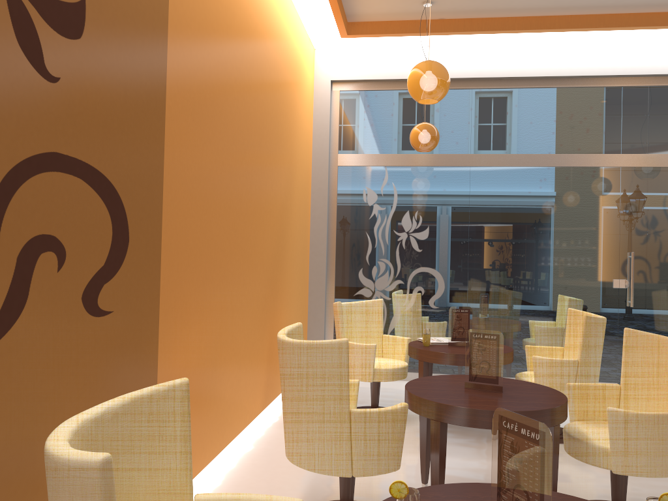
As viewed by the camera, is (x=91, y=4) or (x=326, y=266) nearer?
(x=91, y=4)

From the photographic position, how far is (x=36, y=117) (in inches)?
74.5

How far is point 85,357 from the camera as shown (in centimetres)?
221

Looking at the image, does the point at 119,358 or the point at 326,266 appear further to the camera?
the point at 326,266

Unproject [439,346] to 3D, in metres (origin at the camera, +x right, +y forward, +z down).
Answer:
(0.88, 4.85, 0.81)

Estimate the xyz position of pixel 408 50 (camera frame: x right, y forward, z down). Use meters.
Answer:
(0.87, 6.70, -2.32)

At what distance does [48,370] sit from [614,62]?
6496mm

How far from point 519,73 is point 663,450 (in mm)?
4761

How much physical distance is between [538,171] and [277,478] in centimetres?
460

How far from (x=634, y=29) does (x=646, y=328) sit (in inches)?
126

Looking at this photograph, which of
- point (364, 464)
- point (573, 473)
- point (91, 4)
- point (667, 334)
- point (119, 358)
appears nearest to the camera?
point (91, 4)

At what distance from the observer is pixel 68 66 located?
206 cm

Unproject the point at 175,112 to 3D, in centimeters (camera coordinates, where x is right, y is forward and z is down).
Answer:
(-81, 298, -71)

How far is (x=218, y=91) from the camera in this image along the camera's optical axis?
3.61 m

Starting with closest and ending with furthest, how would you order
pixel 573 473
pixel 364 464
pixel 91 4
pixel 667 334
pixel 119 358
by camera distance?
1. pixel 91 4
2. pixel 119 358
3. pixel 364 464
4. pixel 573 473
5. pixel 667 334

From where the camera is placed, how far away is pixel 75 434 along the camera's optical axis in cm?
134

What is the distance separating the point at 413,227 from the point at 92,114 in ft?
16.0

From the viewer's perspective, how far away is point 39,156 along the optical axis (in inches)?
75.2

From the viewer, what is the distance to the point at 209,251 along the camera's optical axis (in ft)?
11.5

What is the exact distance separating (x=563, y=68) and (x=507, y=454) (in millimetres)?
5992

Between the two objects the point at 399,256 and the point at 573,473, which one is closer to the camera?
the point at 573,473

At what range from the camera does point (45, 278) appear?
1.96 m

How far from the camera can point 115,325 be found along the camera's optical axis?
95.3 inches
